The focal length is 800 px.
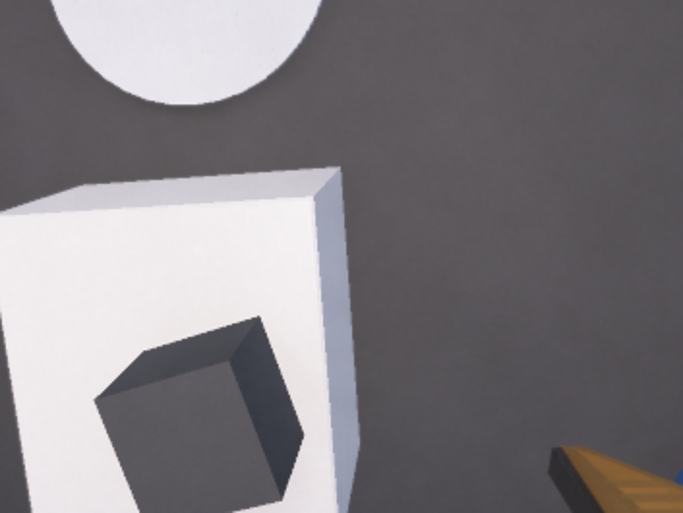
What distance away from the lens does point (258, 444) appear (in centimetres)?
16.9

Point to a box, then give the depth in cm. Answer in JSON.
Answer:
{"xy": [167, 289], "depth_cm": 19.8}

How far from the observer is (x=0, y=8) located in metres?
0.251

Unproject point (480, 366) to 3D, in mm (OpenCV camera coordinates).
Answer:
(43, 35, 261)

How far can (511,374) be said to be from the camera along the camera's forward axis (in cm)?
26.0

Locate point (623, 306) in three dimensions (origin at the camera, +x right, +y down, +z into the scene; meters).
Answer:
(0.083, 0.015, 0.252)

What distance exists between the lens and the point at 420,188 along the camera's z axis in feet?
0.821

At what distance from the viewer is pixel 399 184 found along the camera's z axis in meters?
0.251

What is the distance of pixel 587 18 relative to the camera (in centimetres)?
23.5

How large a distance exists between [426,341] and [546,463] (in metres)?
0.054

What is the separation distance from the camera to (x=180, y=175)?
25.7 cm

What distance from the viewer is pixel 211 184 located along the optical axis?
231 mm

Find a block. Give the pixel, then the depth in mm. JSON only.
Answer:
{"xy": [204, 426], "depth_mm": 169}
